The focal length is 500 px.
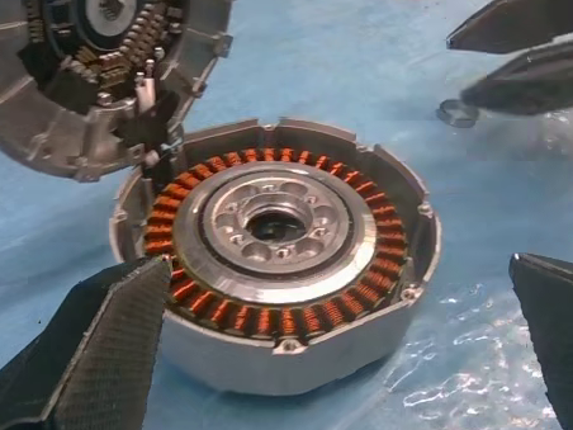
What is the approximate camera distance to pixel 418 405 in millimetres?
135

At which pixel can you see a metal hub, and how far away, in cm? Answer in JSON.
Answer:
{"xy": [273, 218], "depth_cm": 15.8}

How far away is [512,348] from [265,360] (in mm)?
81

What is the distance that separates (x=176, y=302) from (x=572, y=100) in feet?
0.590

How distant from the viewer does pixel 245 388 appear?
12.3 centimetres

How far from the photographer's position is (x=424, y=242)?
144mm

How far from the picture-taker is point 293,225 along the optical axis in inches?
6.24

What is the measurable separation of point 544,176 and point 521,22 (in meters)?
0.086

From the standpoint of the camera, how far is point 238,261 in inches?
5.26

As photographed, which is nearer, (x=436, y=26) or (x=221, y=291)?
(x=221, y=291)

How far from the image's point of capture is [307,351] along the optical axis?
0.369ft

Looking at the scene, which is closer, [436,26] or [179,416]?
[179,416]

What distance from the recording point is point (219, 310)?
125 millimetres

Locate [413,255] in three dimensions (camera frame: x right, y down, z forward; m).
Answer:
(0.039, 0.012, 0.150)

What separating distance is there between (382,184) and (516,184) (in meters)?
0.073

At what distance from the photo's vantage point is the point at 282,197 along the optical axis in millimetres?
156

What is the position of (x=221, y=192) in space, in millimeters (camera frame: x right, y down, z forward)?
(-20, -7, 153)

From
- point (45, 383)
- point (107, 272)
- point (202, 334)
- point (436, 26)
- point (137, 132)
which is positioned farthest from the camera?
point (436, 26)
